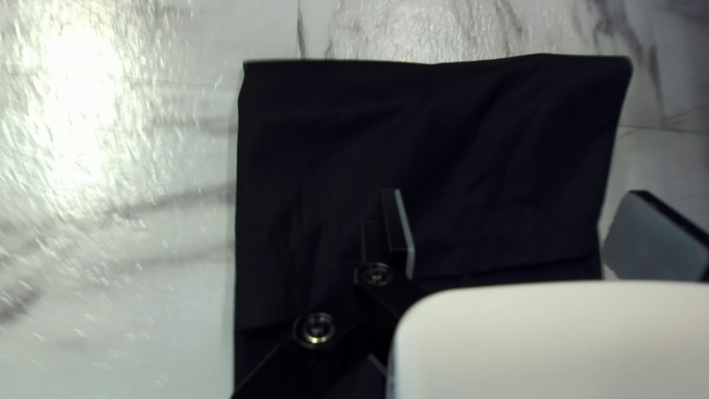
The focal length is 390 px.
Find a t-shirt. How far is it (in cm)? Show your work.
Position in the image: (443, 132)
Edge pixels: (236, 201), (604, 191)
Apparent span = √((604 - 236)² + (201 - 191)²) = 368 px
True span ≈ 25.1 cm
Distance = focal length · true span / apparent span = 390 · 25.1 / 368 = 26.6 cm
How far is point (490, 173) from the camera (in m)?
0.26
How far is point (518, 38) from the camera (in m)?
0.31
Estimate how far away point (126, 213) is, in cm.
24.6
